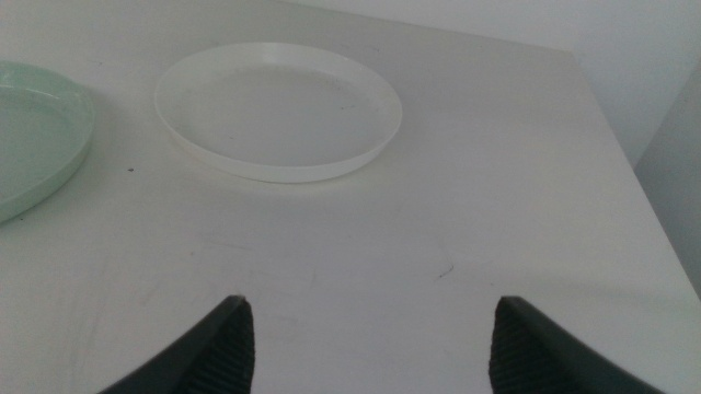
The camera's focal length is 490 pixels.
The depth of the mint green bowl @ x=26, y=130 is 34 centimetres.
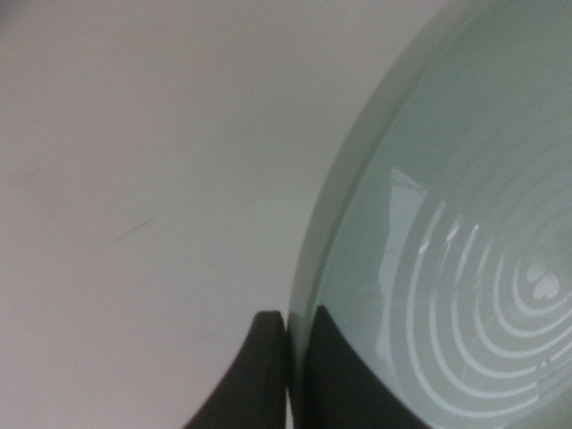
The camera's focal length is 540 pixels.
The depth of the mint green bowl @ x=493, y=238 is 12 centimetres.
